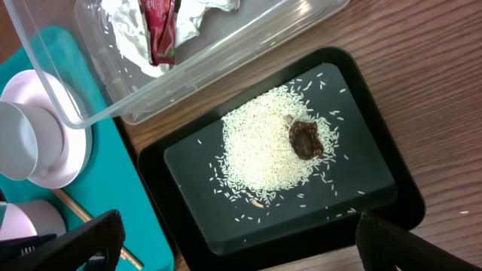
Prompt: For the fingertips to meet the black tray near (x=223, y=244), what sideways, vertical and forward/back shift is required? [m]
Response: left 0.022, down 0.203, forward 0.168

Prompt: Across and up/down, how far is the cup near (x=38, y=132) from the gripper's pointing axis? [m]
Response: left 0.288, down 0.069

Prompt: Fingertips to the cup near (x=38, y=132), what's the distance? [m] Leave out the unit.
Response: 0.383

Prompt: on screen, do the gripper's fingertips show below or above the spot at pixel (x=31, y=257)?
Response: above

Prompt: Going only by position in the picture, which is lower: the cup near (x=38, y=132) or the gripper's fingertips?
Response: the gripper's fingertips

